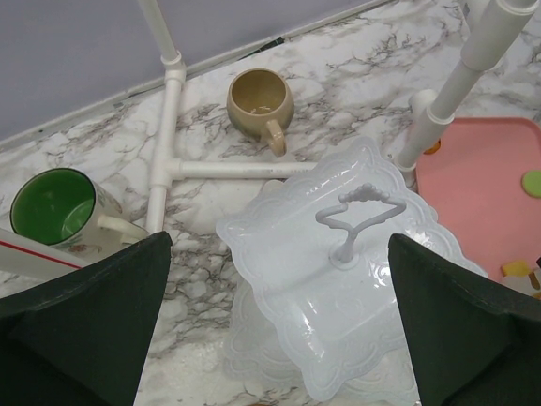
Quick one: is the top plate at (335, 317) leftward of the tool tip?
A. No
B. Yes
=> A
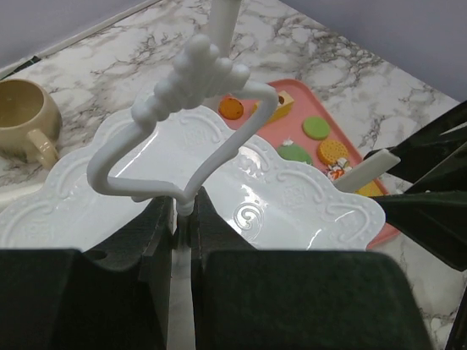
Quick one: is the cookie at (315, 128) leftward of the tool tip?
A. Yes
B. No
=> B
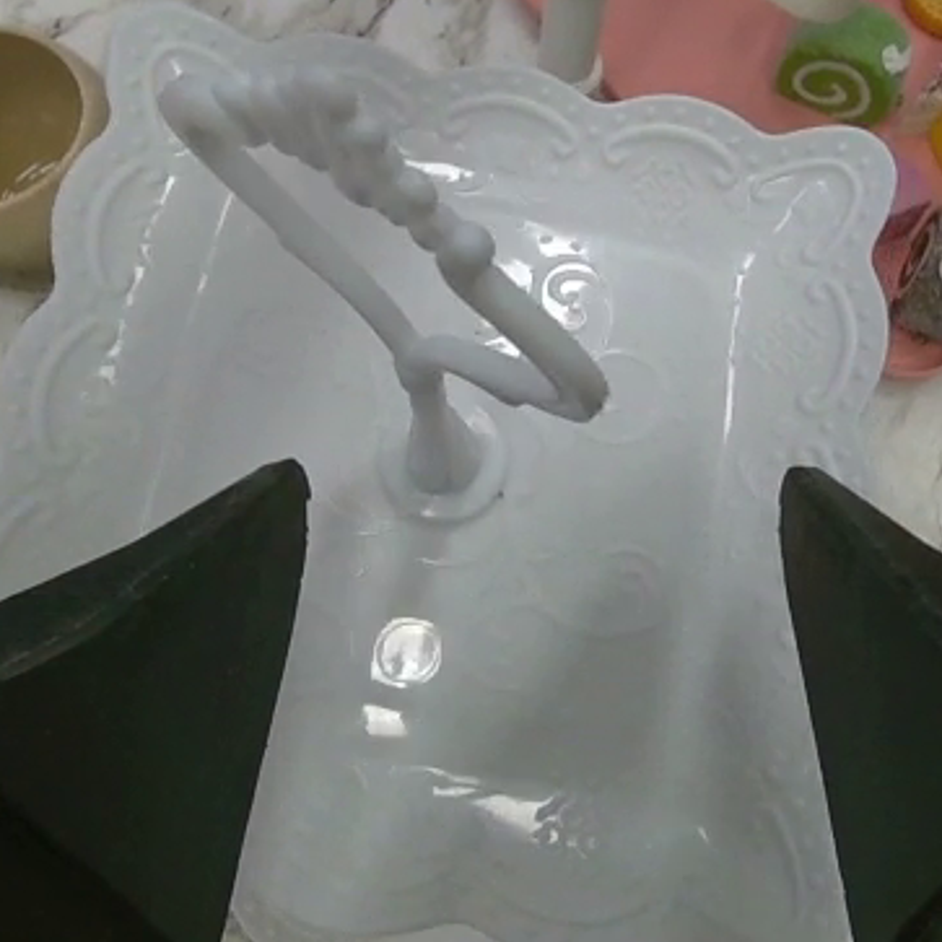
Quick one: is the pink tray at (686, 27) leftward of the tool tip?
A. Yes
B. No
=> B
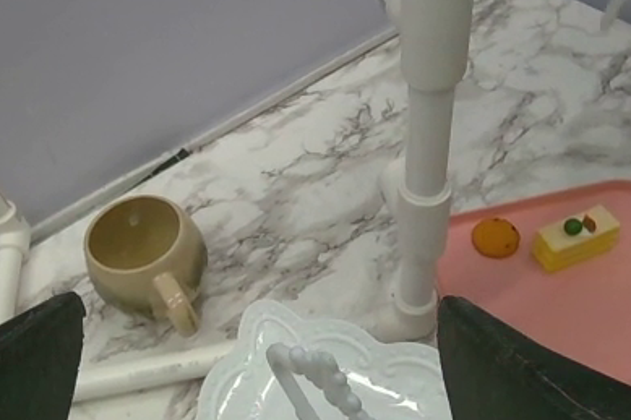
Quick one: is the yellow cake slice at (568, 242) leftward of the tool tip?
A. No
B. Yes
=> A
